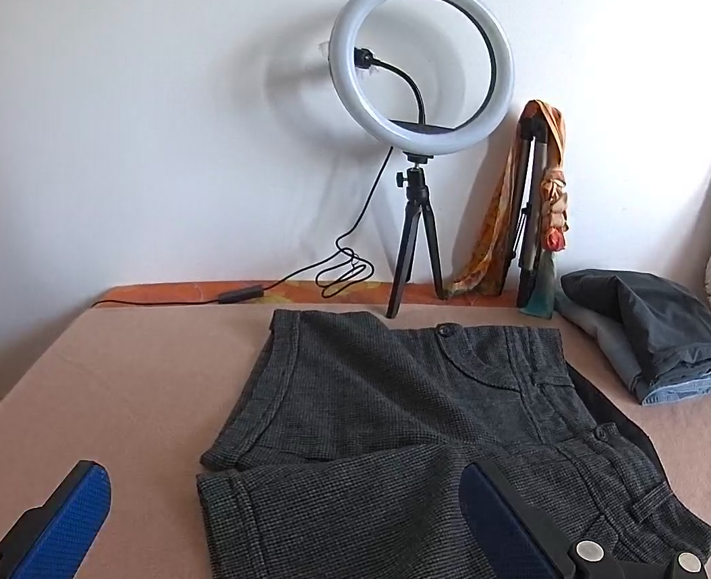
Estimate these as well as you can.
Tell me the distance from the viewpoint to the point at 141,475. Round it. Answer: About 11 inches
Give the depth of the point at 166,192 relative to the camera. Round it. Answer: About 24 inches
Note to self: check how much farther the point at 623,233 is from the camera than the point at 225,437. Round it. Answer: About 14 inches
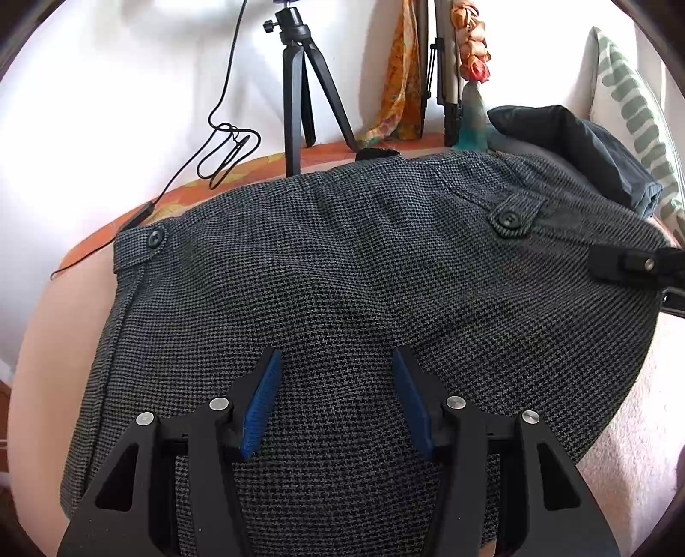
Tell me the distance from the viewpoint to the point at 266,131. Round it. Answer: About 12 inches
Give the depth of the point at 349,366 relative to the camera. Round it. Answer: About 5 inches
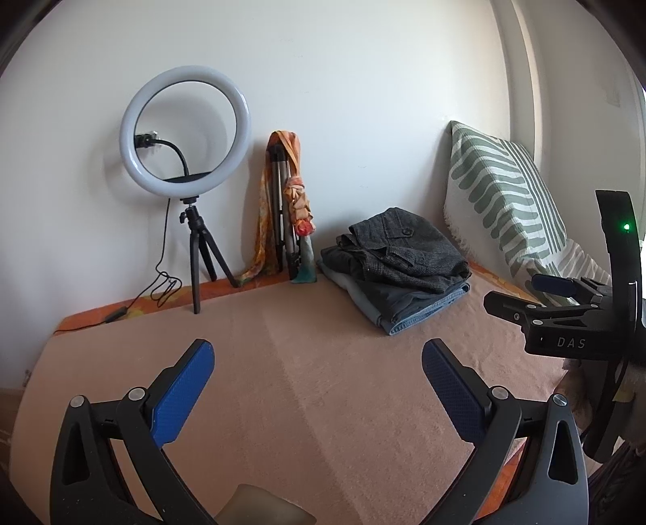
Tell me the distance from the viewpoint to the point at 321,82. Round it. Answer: About 18 inches
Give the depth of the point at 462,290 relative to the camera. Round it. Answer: About 18 inches
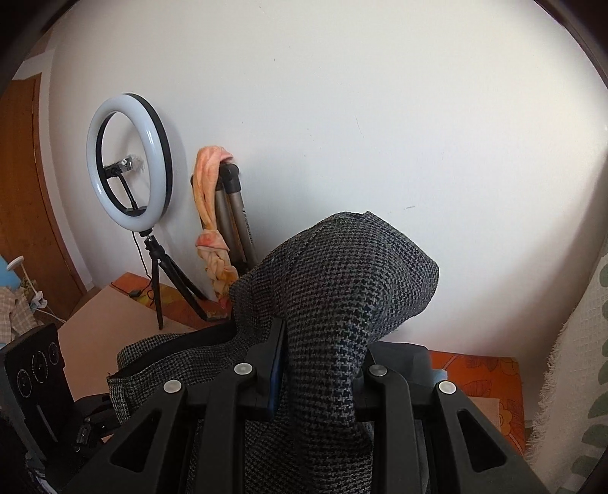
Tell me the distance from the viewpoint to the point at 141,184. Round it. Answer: About 16 inches
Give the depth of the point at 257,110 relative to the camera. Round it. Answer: About 10 inches
